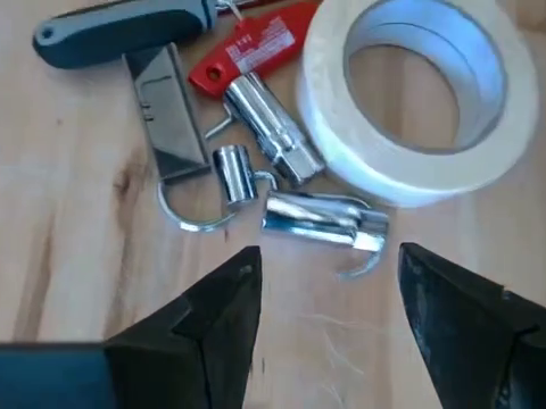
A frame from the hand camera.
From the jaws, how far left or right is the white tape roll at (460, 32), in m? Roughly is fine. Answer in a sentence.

Measured sideways from the fingers, the position of the white tape roll at (460, 32) is 0.07 m to the right.

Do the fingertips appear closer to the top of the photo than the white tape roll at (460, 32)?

No.

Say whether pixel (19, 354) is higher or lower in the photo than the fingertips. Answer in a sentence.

Pixel (19, 354) is lower in the photo.

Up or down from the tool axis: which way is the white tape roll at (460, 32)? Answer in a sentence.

To aim directly at the white tape roll at (460, 32), the end effector must shift, in its own frame, up.

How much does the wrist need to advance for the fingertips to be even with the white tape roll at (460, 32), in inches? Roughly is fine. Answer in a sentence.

For the fingertips to be even with the white tape roll at (460, 32), the arm must advance 4 in.

